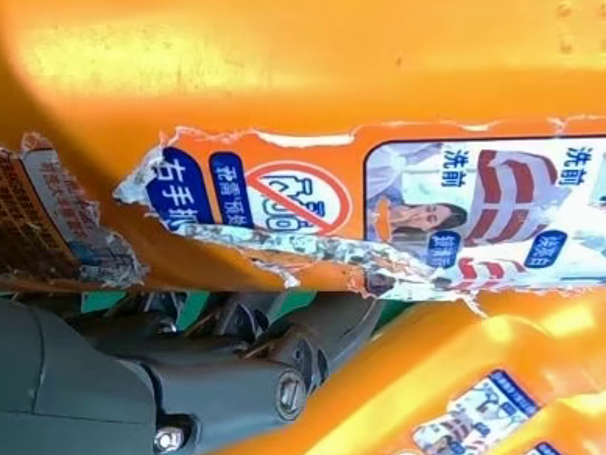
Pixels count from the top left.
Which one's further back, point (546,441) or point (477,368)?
point (546,441)
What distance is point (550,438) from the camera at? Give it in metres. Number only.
0.318
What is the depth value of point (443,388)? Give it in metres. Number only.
0.276
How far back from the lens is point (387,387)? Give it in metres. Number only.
0.280
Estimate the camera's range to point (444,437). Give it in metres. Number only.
0.287
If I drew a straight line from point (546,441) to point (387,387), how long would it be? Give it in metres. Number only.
0.092
